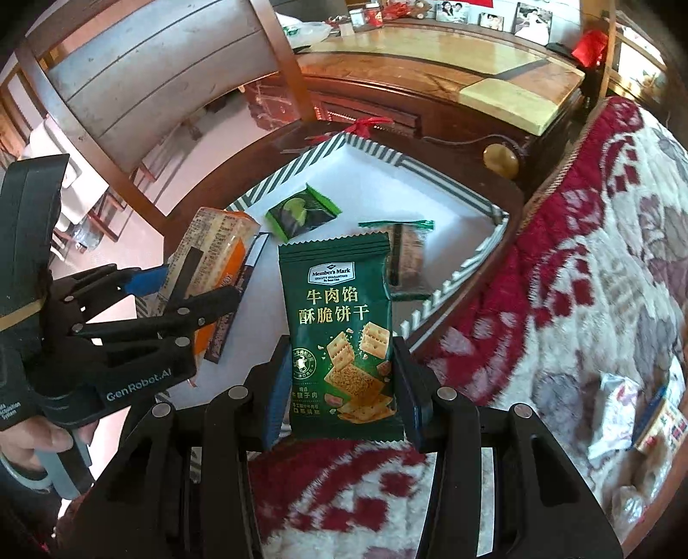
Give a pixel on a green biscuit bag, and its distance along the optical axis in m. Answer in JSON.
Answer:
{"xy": [340, 327], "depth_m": 0.112}

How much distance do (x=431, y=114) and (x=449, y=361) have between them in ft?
1.723

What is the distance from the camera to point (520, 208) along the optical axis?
0.228 m

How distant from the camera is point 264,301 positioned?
23.6 centimetres

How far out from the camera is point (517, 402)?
0.500 ft

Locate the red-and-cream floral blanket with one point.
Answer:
(602, 241)

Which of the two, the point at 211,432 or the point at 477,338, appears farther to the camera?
the point at 477,338

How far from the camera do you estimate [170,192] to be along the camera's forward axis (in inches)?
50.32

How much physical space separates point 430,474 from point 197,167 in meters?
1.728

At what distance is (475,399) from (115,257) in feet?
5.927

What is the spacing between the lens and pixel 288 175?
0.955ft

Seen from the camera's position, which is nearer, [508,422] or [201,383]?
[508,422]

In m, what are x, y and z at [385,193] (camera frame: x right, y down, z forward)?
(0.048, -0.093, 0.269)

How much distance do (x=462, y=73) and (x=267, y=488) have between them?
0.735 m

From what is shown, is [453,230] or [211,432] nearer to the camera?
[211,432]

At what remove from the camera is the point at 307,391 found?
10.7cm

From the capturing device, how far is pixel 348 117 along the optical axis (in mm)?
700

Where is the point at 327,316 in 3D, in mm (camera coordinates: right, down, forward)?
(-6, 15, 114)

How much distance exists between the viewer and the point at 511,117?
30.6 cm
